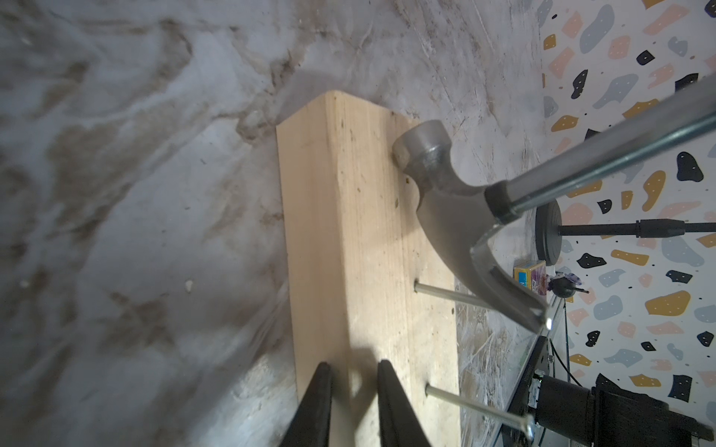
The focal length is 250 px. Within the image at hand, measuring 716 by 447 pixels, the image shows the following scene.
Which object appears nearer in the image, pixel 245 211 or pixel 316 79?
pixel 245 211

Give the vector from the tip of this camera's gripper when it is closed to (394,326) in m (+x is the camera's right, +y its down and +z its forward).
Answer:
(0.016, -0.015, 0.007)

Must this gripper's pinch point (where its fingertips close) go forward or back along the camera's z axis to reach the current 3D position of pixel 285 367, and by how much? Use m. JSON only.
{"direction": "forward", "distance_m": 0.018}

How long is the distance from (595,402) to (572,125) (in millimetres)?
456

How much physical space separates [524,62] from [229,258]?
0.473m

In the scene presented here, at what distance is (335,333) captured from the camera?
0.091 m

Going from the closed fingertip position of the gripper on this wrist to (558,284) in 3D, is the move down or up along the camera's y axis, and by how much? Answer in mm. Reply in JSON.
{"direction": "down", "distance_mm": 25}

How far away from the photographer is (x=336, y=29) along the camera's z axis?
134 millimetres

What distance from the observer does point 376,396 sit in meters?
0.093

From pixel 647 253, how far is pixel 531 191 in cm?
63.9

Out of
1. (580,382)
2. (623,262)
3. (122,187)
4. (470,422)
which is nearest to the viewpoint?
(122,187)

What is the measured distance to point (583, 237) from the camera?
20.96 inches

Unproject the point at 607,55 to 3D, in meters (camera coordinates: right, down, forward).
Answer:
(0.445, -0.291, 0.441)

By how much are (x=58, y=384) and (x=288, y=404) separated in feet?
0.251

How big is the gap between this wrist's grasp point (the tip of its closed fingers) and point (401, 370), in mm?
22

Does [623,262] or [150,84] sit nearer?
[150,84]

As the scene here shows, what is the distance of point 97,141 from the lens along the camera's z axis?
0.074 metres

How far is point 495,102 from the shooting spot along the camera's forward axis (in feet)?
0.961

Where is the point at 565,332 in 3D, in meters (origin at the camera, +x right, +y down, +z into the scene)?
(0.503, 0.222, 0.593)

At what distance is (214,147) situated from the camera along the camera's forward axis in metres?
0.094

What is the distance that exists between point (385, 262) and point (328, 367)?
4.1cm

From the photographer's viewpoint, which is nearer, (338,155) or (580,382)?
(338,155)

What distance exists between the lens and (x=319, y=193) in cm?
9.2

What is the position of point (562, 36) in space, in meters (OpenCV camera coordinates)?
(0.393, -0.344, 0.472)

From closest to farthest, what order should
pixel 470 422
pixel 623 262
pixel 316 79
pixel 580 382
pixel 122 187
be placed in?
pixel 122 187
pixel 316 79
pixel 470 422
pixel 623 262
pixel 580 382

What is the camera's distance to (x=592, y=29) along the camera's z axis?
0.444 meters

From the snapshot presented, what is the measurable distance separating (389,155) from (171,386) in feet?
0.364
